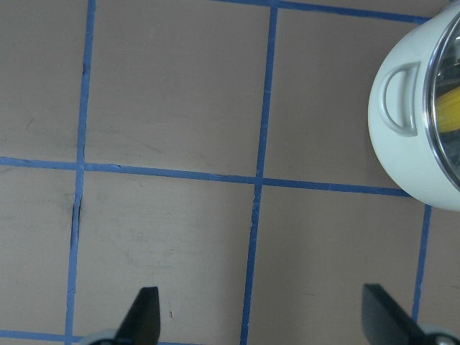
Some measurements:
Vertical misalignment, gripper frame, to the lid: how much and which way? No need to be exact.

up by 8 centimetres

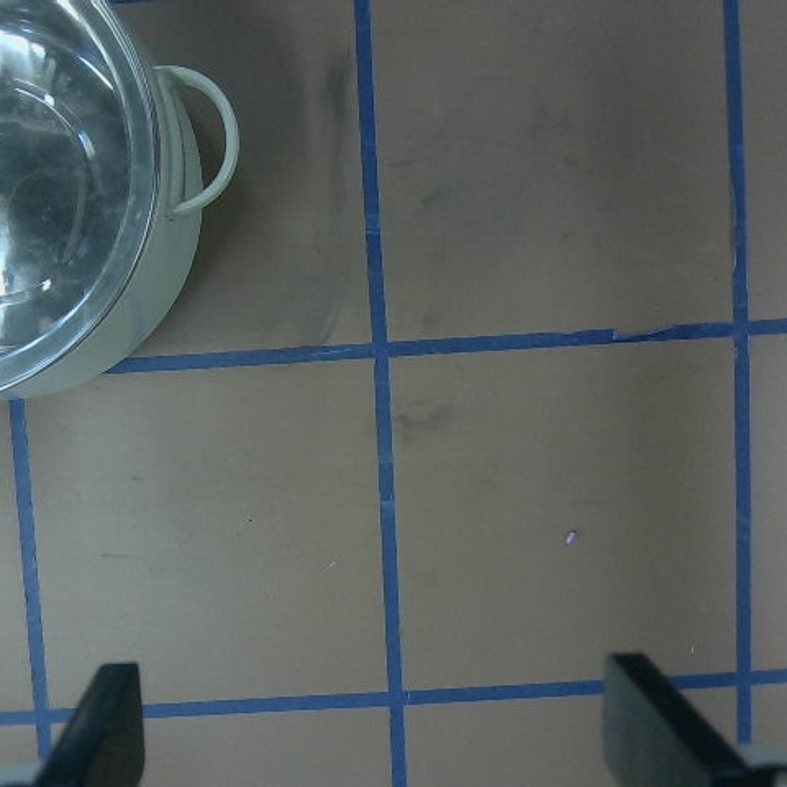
Vertical misalignment, gripper frame, to the lid near (x=17, y=187): how much and which way? No need to be exact.

up by 14 centimetres

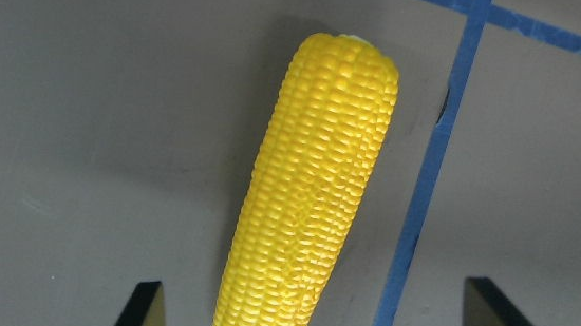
Vertical misalignment, gripper frame, to the corn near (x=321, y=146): how much and which way? No need to be exact.

up by 4 centimetres

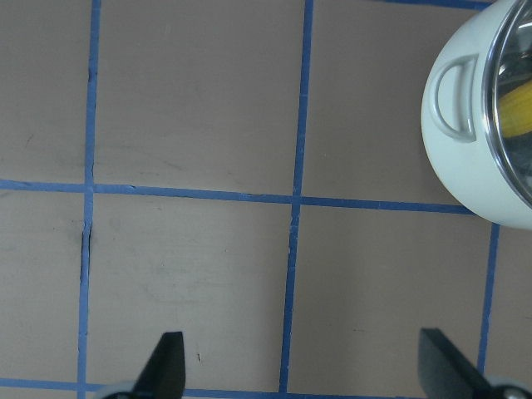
Vertical misalignment, gripper frame, to the corn: how much and which way? No need to be exact.

up by 13 centimetres

